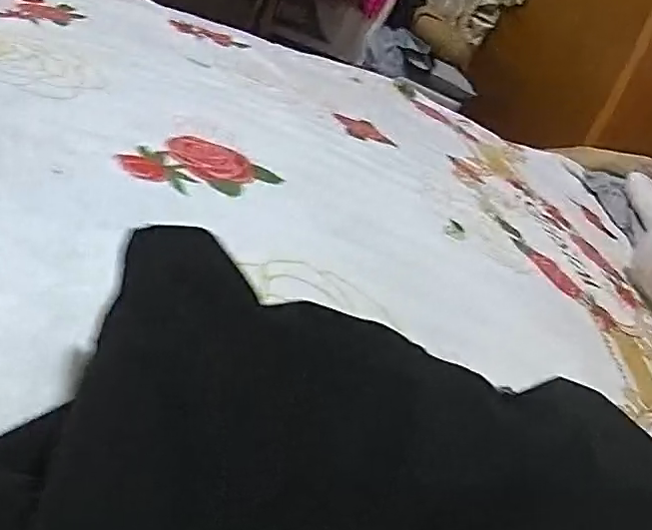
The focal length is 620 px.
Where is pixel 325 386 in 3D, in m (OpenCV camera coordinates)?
(0.000, 0.049, 0.251)

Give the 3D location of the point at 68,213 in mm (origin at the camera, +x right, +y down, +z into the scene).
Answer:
(-173, -40, 396)

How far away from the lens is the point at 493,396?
291mm

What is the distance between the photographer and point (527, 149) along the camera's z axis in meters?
1.51

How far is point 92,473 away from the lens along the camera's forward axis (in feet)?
0.56

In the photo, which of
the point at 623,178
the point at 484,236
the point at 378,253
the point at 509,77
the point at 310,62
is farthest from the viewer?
the point at 509,77

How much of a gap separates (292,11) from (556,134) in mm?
813

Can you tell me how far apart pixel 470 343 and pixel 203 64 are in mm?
556

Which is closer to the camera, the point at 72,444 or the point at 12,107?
the point at 72,444

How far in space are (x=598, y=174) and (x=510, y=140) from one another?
368mm

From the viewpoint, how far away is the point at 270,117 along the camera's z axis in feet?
2.50

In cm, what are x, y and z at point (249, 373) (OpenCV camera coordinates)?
(-3.0, 4.3, 24.0)

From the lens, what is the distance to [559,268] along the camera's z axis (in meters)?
0.87

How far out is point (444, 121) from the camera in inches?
51.37

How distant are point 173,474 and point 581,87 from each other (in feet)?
5.65

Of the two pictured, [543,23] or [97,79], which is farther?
[543,23]

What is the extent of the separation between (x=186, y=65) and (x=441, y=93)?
3.834 ft

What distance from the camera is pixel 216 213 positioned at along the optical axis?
1.634ft

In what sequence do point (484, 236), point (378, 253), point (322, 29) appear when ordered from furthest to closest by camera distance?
point (322, 29) > point (484, 236) > point (378, 253)

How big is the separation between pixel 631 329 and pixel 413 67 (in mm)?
1131

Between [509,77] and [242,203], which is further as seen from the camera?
[509,77]

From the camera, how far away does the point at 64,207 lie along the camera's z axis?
39.8cm

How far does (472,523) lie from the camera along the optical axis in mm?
227
